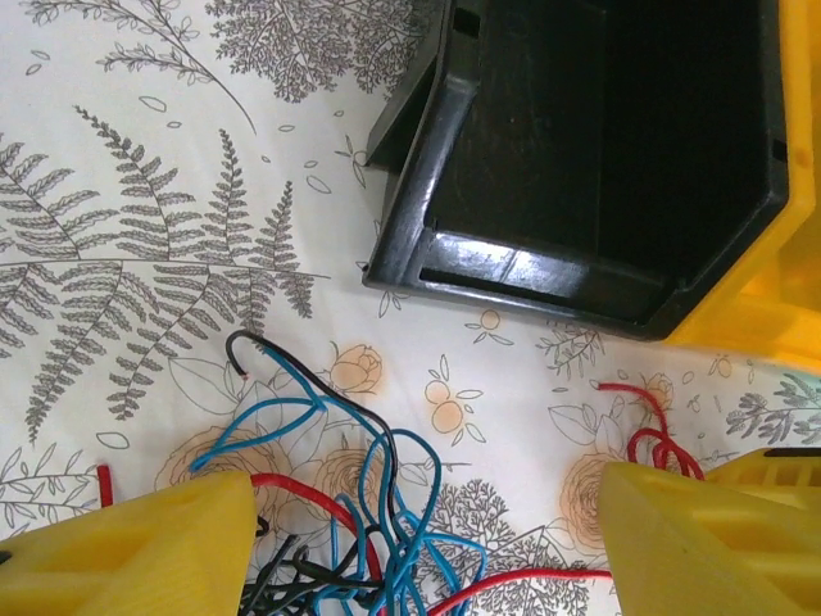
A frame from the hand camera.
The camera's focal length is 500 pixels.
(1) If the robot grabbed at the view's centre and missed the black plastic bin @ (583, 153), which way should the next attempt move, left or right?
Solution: right
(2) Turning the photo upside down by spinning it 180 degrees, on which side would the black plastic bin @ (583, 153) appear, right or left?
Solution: left
